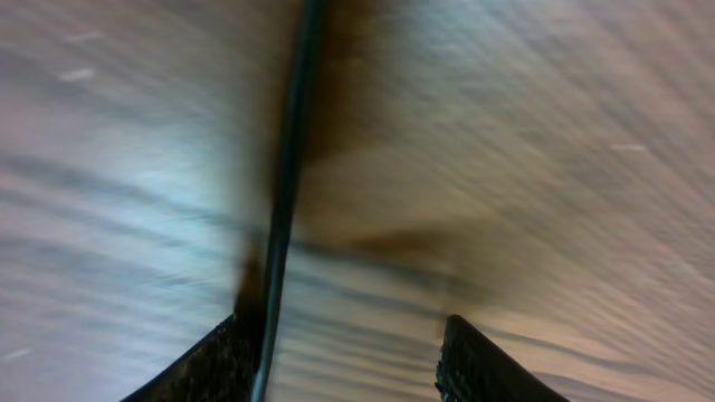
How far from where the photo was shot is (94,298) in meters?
0.090

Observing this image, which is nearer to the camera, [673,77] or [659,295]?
[673,77]

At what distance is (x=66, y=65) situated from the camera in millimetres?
65

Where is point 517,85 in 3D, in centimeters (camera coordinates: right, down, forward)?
(3.3, -2.3, 7.4)

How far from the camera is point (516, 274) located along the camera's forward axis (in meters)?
0.097

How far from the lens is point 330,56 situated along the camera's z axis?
0.068 metres

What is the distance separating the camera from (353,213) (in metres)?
0.085

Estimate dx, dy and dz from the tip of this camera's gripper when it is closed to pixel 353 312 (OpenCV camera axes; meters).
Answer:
(0.000, -0.005, 0.002)

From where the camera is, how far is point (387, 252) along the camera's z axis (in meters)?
0.091

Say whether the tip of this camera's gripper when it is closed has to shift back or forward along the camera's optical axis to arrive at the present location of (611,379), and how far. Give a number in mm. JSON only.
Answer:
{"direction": "forward", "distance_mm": 28}

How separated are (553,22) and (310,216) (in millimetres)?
63

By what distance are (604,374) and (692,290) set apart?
0.039 metres

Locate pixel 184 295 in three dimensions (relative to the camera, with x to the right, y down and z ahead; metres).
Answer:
(-0.043, 0.024, 0.092)

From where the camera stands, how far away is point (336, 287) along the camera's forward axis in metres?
0.092

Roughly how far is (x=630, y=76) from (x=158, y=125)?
3.82 inches

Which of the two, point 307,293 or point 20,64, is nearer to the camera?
point 20,64

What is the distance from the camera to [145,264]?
0.283 feet

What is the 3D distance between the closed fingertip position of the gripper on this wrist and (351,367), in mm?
19

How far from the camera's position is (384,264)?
0.092 m

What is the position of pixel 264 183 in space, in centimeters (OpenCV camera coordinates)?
(-2.0, -0.3, 7.9)

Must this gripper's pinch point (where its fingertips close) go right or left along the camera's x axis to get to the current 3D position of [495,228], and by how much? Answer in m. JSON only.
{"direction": "right", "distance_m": 0.035}

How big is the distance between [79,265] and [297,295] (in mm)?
52

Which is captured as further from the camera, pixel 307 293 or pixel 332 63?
pixel 307 293

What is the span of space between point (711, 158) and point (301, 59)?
0.319 feet
